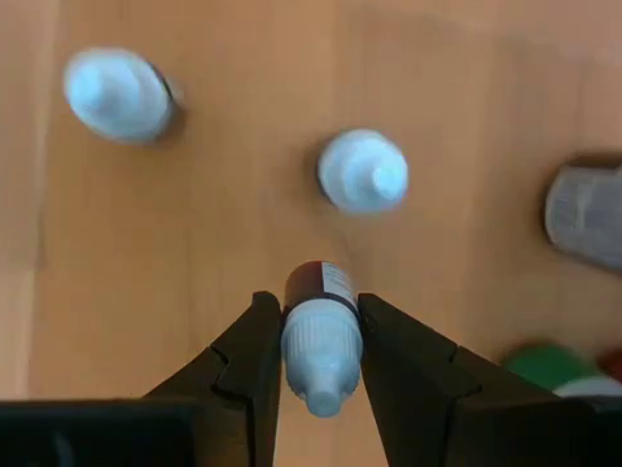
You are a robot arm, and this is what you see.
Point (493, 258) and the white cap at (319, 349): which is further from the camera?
point (493, 258)
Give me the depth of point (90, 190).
117 millimeters
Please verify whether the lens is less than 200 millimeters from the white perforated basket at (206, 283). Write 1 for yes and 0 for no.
not in frame
